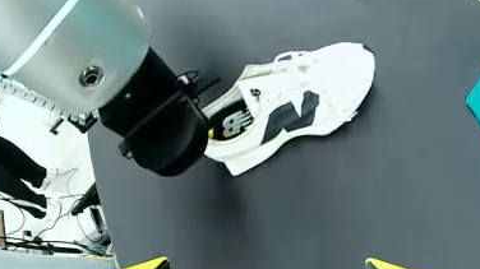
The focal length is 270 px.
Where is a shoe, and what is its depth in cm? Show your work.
Pixel: (307, 93)
Edge pixels: (271, 64), (303, 136)
Apparent span = √((303 − 271)² + (136 − 64)²) = 79 px
Actual span ≈ 11.4 cm
Distance from the camera = focal length × actual span ÷ apparent span = 270 × 11.4 ÷ 79 = 39.0 cm
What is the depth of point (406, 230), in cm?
33.9
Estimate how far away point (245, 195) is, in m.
0.405
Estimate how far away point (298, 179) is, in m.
0.395
